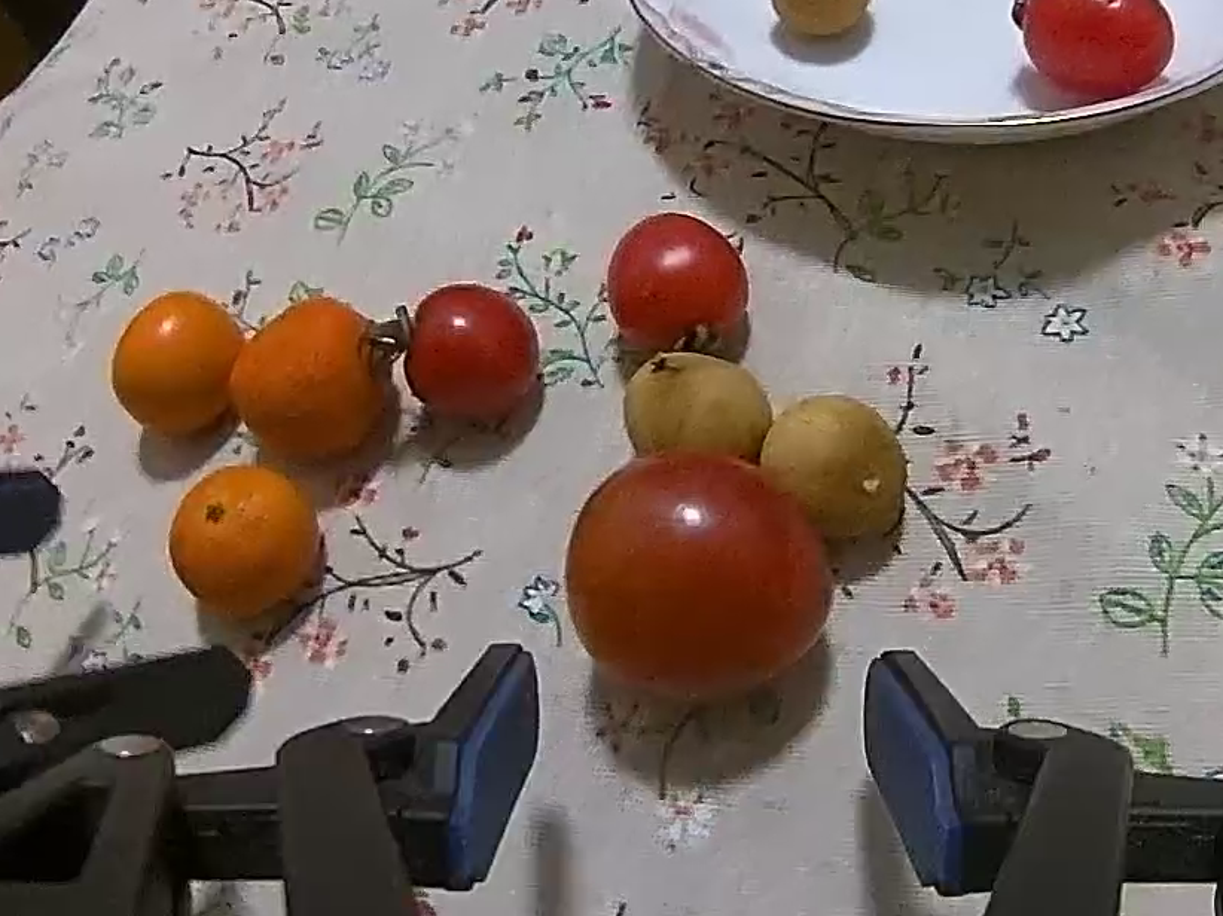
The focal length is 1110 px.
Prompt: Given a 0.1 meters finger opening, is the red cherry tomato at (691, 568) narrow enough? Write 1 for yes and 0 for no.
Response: 1

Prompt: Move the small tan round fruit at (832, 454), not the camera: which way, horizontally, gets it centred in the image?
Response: left

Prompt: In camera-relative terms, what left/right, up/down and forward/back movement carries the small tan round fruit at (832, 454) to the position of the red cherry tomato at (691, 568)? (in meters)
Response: 0.024 meters left; 0.016 meters down; 0.023 meters back

